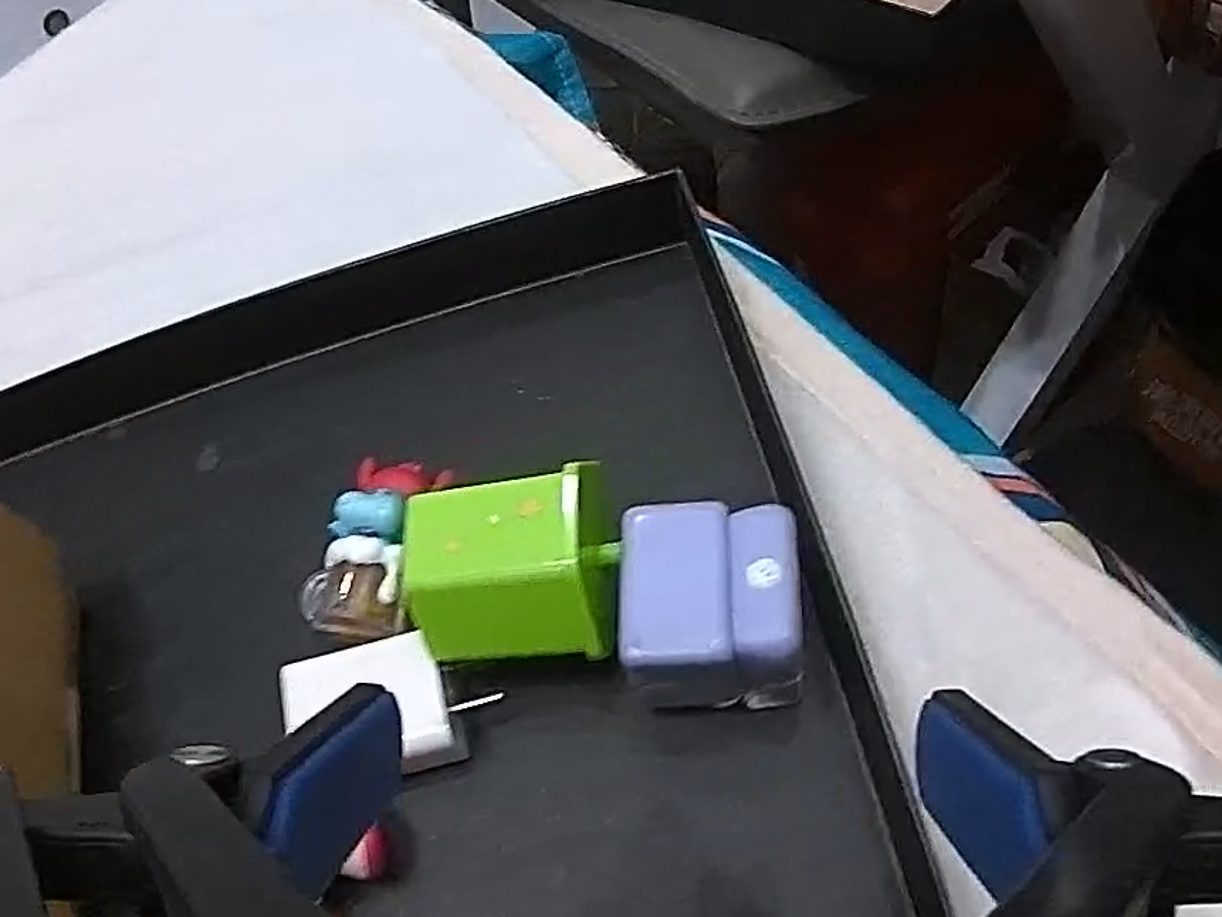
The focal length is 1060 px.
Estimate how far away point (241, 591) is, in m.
0.325
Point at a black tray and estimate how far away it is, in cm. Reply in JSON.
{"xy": [609, 848], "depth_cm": 26.8}
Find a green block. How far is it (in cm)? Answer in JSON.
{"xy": [505, 572], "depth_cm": 26.3}
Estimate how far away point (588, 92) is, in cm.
52.4
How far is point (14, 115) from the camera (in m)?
0.532
